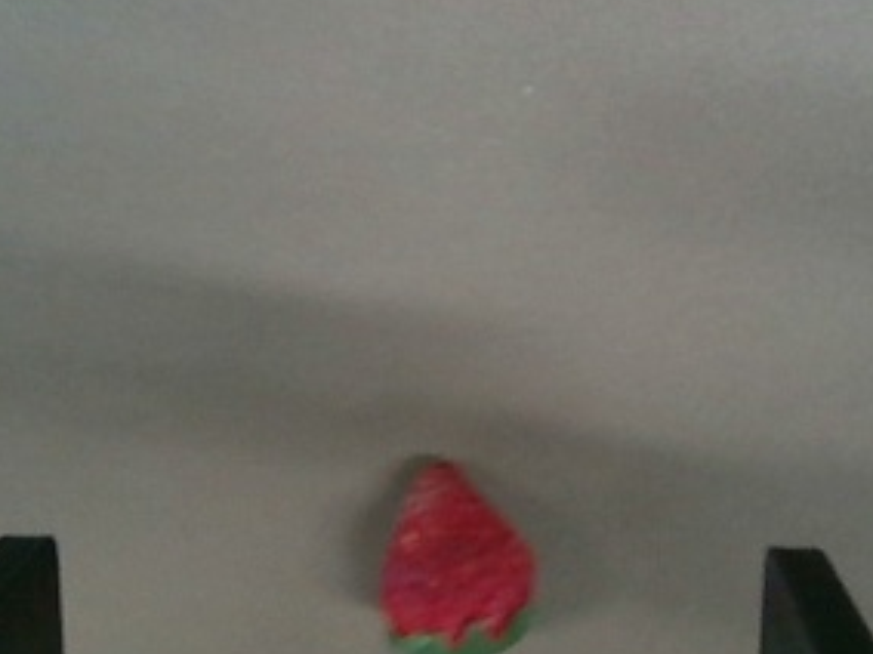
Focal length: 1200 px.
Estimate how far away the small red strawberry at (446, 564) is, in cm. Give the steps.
Physical size ≈ 3.1 cm
Edges: (383, 546), (537, 590)
Apparent size = √((537 − 383)² + (590 − 546)²) = 160 px
Depth = focal length × physical size ÷ apparent size = 1200 × 3.1 ÷ 160 = 23.2 cm
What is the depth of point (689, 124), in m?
0.231
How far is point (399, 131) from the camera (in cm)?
23.4
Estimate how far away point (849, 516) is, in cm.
24.1
